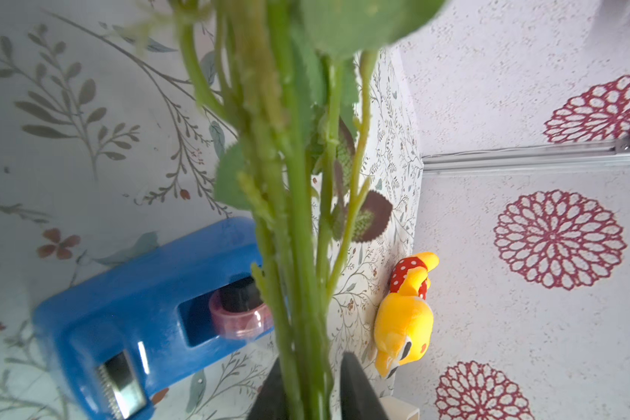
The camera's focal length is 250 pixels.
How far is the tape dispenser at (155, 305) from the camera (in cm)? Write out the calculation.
Real span ~ 5.7 cm
Opposite edges: (133, 258), (188, 376)
Apparent span = sqrt((188 - 133)**2 + (376 - 258)**2) = 130 px
Depth = focal length * real span / apparent span = 250 * 5.7 / 130 = 11.0 cm
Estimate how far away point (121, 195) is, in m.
0.116
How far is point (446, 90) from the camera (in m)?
0.477
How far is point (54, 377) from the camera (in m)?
0.100
